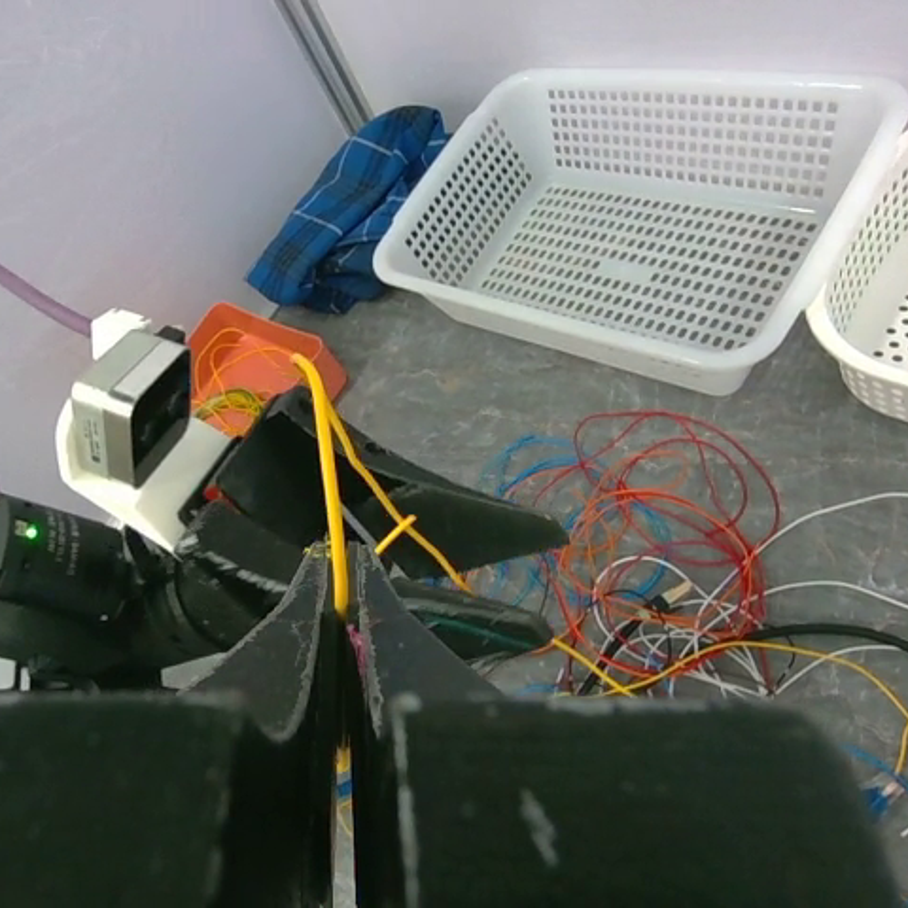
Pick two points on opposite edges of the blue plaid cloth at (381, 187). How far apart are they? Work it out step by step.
Physical size ≈ 23.4 cm
Opposite edges: (301, 303), (436, 111)
Size in pixels = √((436 − 301)² + (303 − 111)²) = 235 px
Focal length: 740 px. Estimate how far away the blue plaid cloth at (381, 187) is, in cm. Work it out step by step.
Distance = focal length × physical size / size in pixels = 740 × 23.4 / 235 = 73.7 cm
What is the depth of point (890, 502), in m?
0.483
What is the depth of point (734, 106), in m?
0.591
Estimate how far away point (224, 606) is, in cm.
25.6
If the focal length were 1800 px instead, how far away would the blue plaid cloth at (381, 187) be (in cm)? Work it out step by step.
Distance = focal length × physical size / size in pixels = 1800 × 23.4 / 235 = 179.2 cm
